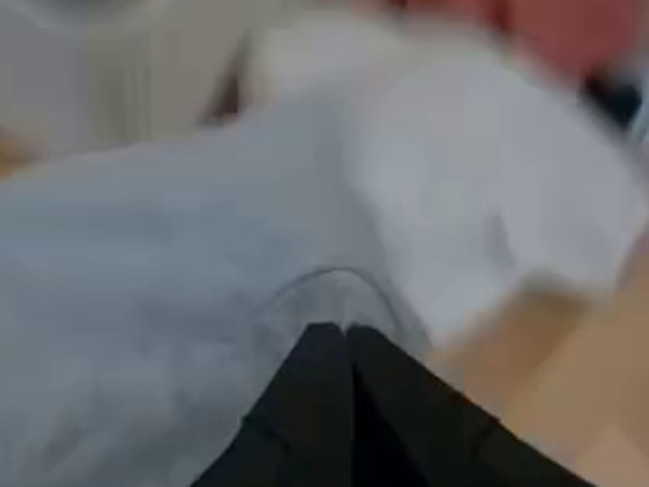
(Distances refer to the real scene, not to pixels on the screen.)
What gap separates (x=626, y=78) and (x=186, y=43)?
0.28 meters

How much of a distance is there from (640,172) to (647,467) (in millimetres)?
168

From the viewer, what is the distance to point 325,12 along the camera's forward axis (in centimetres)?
40.7

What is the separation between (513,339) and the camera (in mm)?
425

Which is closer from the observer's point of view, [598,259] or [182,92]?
[182,92]

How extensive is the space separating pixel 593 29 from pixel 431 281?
186 millimetres

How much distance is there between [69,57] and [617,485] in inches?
13.71

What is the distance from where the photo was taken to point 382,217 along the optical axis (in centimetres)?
38.1

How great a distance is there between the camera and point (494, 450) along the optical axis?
7.1 centimetres

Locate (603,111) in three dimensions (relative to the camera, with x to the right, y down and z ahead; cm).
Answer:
(16.5, -7.9, 46.2)

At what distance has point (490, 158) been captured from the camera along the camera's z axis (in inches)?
16.08

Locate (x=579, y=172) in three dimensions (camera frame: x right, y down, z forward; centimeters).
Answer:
(14.1, -3.9, 43.0)

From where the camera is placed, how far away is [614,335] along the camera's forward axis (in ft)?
1.43

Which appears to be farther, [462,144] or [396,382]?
[462,144]

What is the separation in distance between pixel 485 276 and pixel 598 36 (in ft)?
0.55

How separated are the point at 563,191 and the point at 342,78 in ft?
0.45

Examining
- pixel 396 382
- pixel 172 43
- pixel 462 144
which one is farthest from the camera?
pixel 462 144

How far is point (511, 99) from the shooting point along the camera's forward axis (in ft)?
1.37

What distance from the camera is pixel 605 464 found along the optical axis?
416 mm

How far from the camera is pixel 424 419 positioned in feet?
0.25

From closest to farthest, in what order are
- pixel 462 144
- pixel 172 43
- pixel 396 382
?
pixel 396 382 → pixel 172 43 → pixel 462 144

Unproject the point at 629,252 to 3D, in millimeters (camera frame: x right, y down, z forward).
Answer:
(173, 5, 444)

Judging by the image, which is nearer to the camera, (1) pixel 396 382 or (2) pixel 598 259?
(1) pixel 396 382
